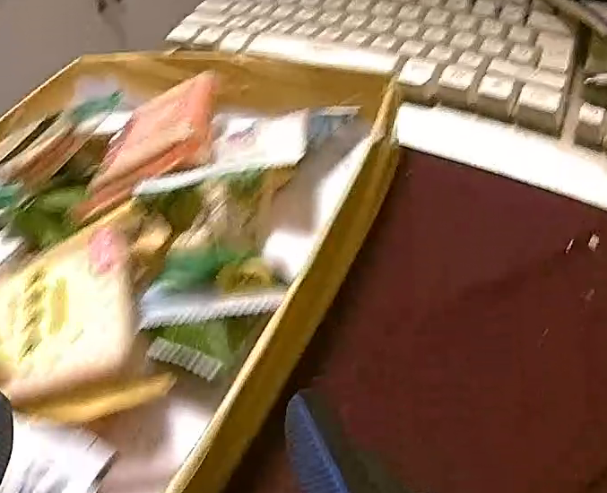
Query: Locate an orange-red biscuit pack with one point.
Result: (164, 132)
Query: Find the distance between the white keyboard at pixel (468, 42) and the camera. (in mm)
Result: Maybe 307 mm.
Query: Please verify whether the lens is less than 110 mm from the yellow cracker pack. True or false?
Result: False
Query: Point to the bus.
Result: I don't see any bus in this image.
